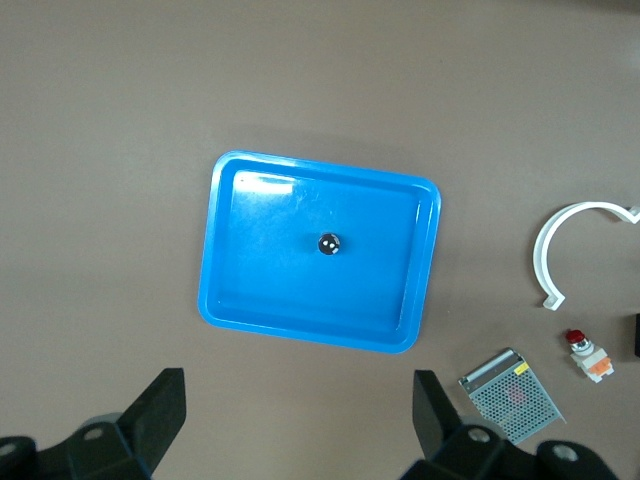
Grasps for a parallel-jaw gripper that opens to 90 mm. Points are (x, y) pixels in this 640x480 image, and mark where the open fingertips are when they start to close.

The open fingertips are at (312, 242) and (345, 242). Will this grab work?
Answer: Yes

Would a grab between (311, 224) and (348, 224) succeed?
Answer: No

